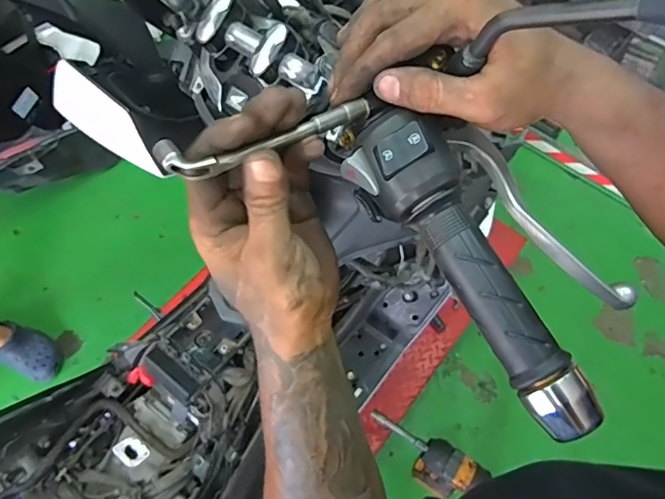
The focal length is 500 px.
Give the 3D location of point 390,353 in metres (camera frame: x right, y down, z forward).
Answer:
(0.120, 0.217, 1.041)

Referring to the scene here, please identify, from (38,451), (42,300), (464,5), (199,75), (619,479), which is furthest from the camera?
(42,300)

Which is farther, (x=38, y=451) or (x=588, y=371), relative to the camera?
(x=588, y=371)

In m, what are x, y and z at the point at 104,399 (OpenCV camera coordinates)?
(-0.375, 0.247, 0.821)

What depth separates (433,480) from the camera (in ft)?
4.141

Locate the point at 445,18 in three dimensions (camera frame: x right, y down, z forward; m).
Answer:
(0.060, -0.124, 0.274)

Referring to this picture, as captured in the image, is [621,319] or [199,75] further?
[621,319]

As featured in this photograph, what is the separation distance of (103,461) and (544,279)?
4.574ft

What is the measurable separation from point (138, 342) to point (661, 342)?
1.502 meters

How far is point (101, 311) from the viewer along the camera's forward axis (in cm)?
153.2

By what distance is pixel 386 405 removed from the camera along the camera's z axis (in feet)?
4.323

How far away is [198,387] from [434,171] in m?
0.551

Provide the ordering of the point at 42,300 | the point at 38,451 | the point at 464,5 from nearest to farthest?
the point at 464,5, the point at 38,451, the point at 42,300

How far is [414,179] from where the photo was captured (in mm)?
295

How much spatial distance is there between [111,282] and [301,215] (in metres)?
1.411

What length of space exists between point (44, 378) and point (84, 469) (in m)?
0.685

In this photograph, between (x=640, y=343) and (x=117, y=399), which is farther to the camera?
(x=640, y=343)

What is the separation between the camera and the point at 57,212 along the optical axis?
1625 millimetres

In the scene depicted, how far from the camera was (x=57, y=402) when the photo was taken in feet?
2.565

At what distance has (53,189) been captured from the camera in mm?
1647

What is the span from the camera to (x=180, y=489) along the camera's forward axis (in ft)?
2.599

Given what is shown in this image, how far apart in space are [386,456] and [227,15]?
125.6 centimetres

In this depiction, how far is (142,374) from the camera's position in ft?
2.534
